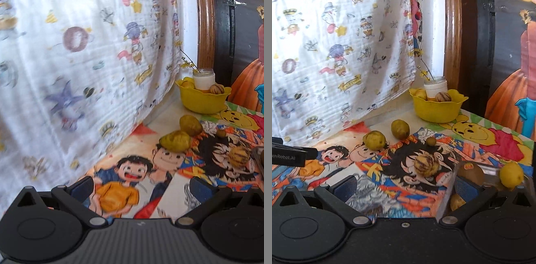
The direct distance between the printed white cloth at pixel (69,81) and the point at (47,103) works out to thirty-eight millimetres.
The direct distance between the tray at pixel (262,168) and the point at (69,21) works out to four hundred forty-seven millimetres.
The direct distance between the point at (190,97) and the point at (86,160) works out to three hundred ninety-nine millimetres.
The direct distance between the point at (91,155) and the point at (145,229) works out to one hundred ninety-three millimetres.
Between the tray at pixel (262,168) and the printed white cloth at pixel (69,81), the nearer to the camera turns out to be the printed white cloth.
Of the point at (47,103) and the point at (190,97), the more remote from the camera is the point at (190,97).
Relative to the point at (69,21), the point at (91,155) is further back by ninety-seven millimetres.
